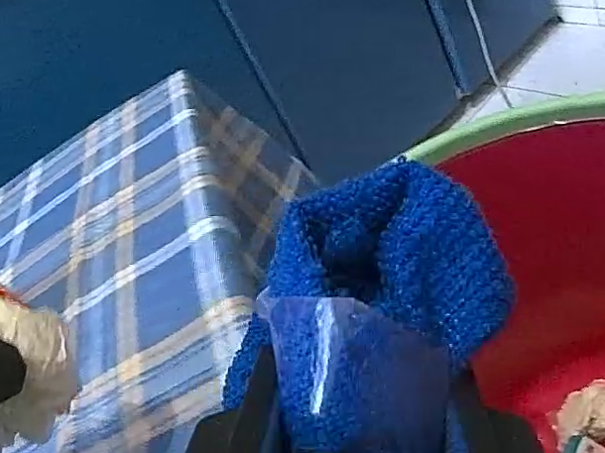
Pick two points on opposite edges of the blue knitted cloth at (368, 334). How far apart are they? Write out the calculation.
Actual size ≈ 3.9 cm
Endpoints: (265, 288), (455, 373)
Apparent size = sqrt((455 - 265)^2 + (373 - 288)^2) = 208 px
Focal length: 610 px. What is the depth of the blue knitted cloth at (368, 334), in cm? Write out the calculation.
Distance = focal length * actual size / apparent size = 610 * 3.9 / 208 = 11.4 cm
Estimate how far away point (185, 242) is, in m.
0.295
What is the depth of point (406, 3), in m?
1.080
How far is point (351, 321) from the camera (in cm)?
9.6
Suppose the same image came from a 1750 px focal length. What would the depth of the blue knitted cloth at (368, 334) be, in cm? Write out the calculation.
Distance = focal length * actual size / apparent size = 1750 * 3.9 / 208 = 32.8 cm
